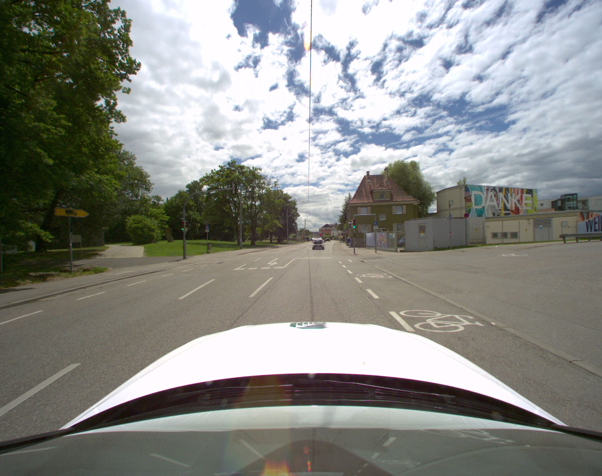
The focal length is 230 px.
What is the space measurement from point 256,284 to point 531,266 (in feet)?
34.2

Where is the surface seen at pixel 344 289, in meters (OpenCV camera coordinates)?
(1.16, 1.55, 6.63)

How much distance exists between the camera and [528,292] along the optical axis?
18.3 feet

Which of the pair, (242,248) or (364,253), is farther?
(242,248)

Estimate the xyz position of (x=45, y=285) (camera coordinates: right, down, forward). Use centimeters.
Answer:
(-1021, 191, 887)

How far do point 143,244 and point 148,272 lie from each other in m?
30.1

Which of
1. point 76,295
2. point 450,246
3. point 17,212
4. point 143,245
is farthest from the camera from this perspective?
point 143,245

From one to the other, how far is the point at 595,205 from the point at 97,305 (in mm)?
96127

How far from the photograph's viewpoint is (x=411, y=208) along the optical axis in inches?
1386

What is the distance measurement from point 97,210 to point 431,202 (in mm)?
52993

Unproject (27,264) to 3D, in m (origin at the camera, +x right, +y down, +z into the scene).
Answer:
(-20.84, 2.08, 16.91)

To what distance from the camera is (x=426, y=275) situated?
8392mm

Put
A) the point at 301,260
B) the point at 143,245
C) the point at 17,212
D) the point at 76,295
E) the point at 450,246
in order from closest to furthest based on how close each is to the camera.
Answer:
the point at 76,295 → the point at 17,212 → the point at 301,260 → the point at 450,246 → the point at 143,245

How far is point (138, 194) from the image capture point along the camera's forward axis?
180ft

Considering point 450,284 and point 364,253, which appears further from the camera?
point 364,253

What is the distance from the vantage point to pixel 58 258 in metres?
21.3

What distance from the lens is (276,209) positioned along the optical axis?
47.4 metres

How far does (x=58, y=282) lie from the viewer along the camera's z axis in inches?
380

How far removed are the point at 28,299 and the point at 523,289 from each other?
46.3 ft

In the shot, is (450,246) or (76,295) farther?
(450,246)

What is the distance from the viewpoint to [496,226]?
32791 mm

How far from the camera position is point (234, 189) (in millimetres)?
19496

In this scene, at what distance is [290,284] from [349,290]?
2129 mm
